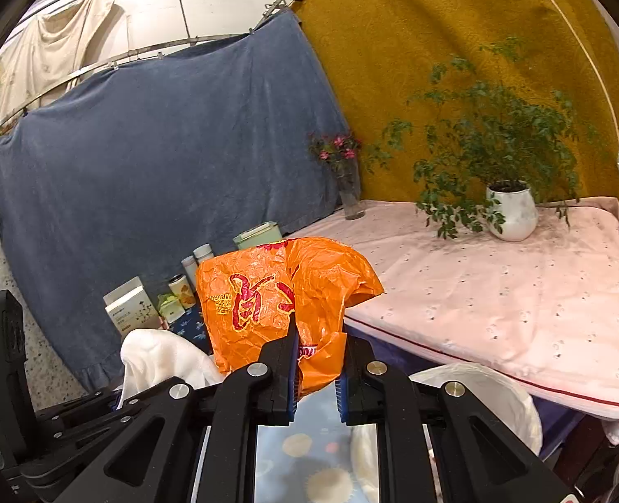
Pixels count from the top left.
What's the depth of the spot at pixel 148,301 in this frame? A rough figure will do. Approx. 93 cm.
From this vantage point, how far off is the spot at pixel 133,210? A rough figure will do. Approx. 87 cm.
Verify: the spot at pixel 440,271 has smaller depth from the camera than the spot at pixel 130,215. Yes.
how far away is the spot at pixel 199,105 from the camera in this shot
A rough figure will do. Approx. 94 cm.
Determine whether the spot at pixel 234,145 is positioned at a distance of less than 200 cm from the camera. Yes.
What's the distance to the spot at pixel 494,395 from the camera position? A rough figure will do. Approx. 26 cm.
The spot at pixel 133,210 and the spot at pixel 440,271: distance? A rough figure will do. Approx. 111 cm.
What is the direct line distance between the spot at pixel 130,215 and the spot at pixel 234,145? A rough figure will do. Approx. 56 cm.
